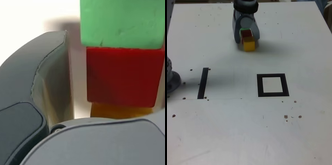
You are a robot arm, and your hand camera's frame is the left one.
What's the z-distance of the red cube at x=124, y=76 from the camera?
11.5 cm.
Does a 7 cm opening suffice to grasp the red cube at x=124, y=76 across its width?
Yes.
